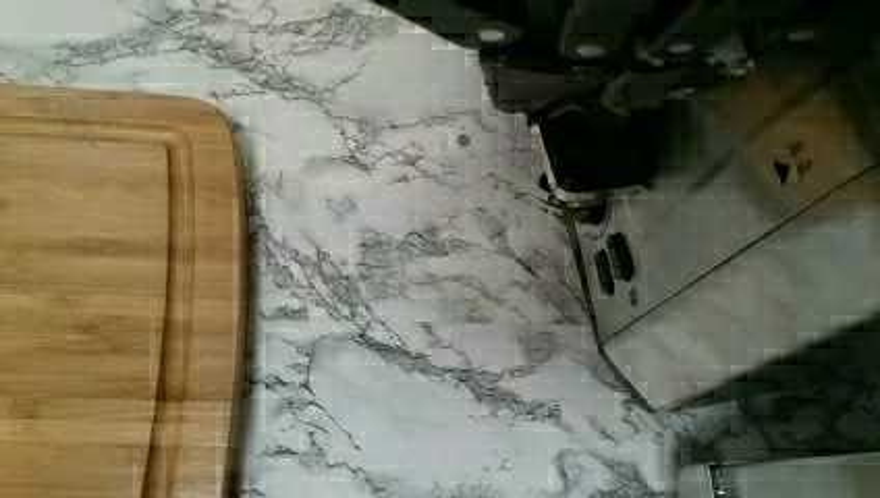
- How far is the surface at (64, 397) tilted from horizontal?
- 0°
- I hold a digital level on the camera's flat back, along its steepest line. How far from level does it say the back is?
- 22°
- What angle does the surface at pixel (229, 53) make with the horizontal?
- 0°
